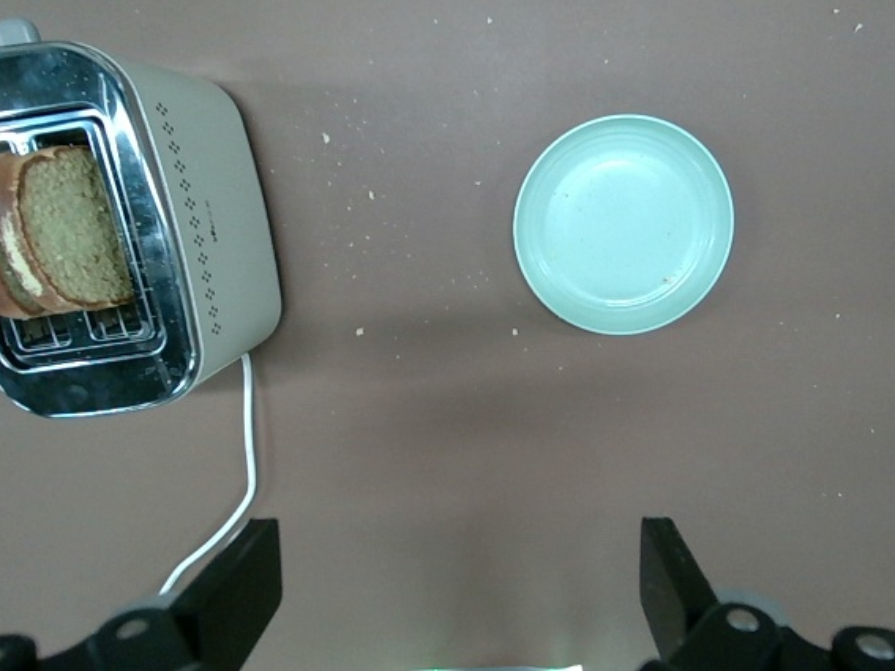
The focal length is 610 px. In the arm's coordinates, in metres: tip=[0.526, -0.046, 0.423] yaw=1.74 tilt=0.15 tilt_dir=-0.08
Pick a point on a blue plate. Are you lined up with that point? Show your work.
Blue plate: pixel (624, 220)
Where the gripper would land: (506, 258)
Offset right in the image ≈ 0.109 m
Offset up in the image ≈ 0.035 m
Image right, in the arm's axes = (cos(yaw), sin(yaw)) = (cos(1.74), sin(1.74)) = (-0.168, 0.986)
Image up, in the arm's axes = (-sin(yaw), cos(yaw)) = (-0.986, -0.168)
Move = offset right × image right + offset up × image up = 0.109 × (-0.168, 0.986) + 0.035 × (-0.986, -0.168) = (-0.053, 0.102) m
Goal = tip + move = (0.526, -0.046) + (-0.053, 0.102) = (0.473, 0.056) m
Distance to move = √((-0.053)² + 0.102²) = 0.115 m
Lined up (within 0.02 m)? 0.115 ≥ 0.02, so no
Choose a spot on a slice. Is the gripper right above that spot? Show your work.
Slice: pixel (59, 259)
Where the gripper would land: (506, 258)
Offset right in the image ≈ -0.271 m
Offset up in the image ≈ 0.042 m
Image right, in the arm's axes = (cos(yaw), sin(yaw)) = (cos(1.74), sin(1.74)) = (-0.168, 0.986)
Image up, in the arm's axes = (-sin(yaw), cos(yaw)) = (-0.986, -0.168)
Move = offset right × image right + offset up × image up = -0.271 × (-0.168, 0.986) + 0.042 × (-0.986, -0.168) = (0.004, -0.274) m
Goal = tip + move = (0.526, -0.046) + (0.004, -0.274) = (0.530, -0.320) m
Distance to move = √(0.004² + (-0.274)²) = 0.274 m
Lined up (within 0.02 m)? 0.274 ≥ 0.02, so no
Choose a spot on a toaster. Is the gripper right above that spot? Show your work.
Toaster: pixel (164, 134)
Where the gripper would land: (506, 258)
Offset right in the image ≈ -0.228 m
Offset up in the image ≈ 0.117 m
Image right, in the arm's axes = (cos(yaw), sin(yaw)) = (cos(1.74), sin(1.74)) = (-0.168, 0.986)
Image up, in the arm's axes = (-sin(yaw), cos(yaw)) = (-0.986, -0.168)
Move = offset right × image right + offset up × image up = -0.228 × (-0.168, 0.986) + 0.117 × (-0.986, -0.168) = (-0.077, -0.244) m
Goal = tip + move = (0.526, -0.046) + (-0.077, -0.244) = (0.449, -0.290) m
Distance to move = √((-0.077)² + (-0.244)²) = 0.256 m
Lined up (within 0.02 m)? 0.256 ≥ 0.02, so no
